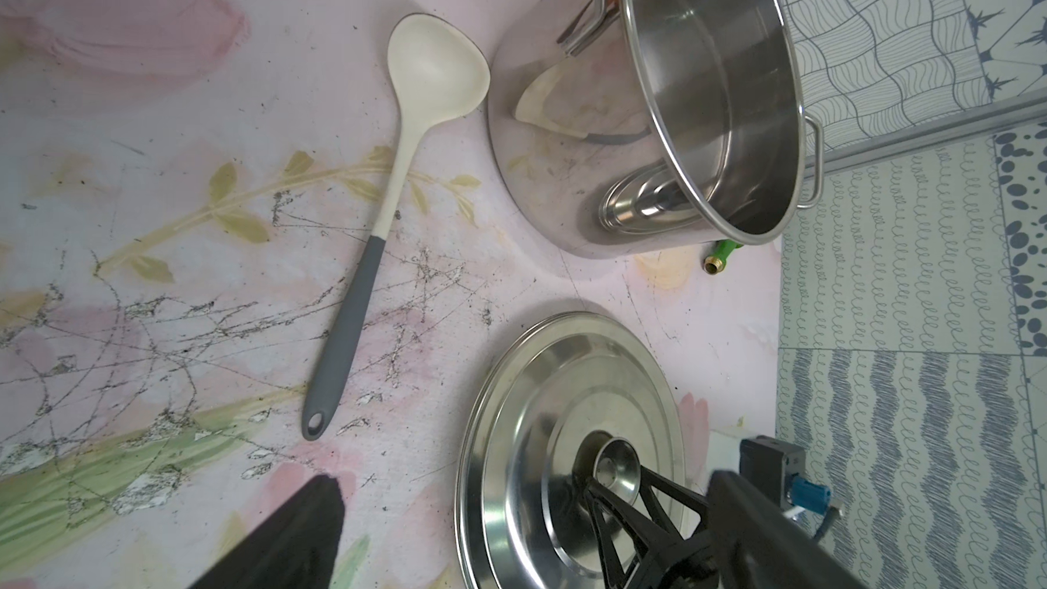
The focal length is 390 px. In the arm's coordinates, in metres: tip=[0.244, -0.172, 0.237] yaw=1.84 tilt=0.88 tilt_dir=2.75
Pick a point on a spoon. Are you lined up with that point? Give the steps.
Spoon: at (383, 222)
Going straight down, the gripper lands at: (336, 404)
Error right in the picture ≈ 0.021 m
Error up in the picture ≈ 0.119 m
Picture right, in the arm's axes = (cos(yaw), sin(yaw)) = (cos(1.84), sin(1.84)) = (-0.266, 0.964)
Picture up, in the arm's axes = (-sin(yaw), cos(yaw)) = (-0.964, -0.266)
Move = error right × picture right + error up × picture up = 0.021 × (-0.266, 0.964) + 0.119 × (-0.964, -0.266) = (-0.120, -0.011) m
Goal = tip + move = (0.244, -0.172) + (-0.120, -0.011) = (0.124, -0.183) m
Length of the move = √((-0.120)² + (-0.011)²) = 0.121 m
Lined up (within 0.02 m)? 0.121 ≥ 0.02, so no
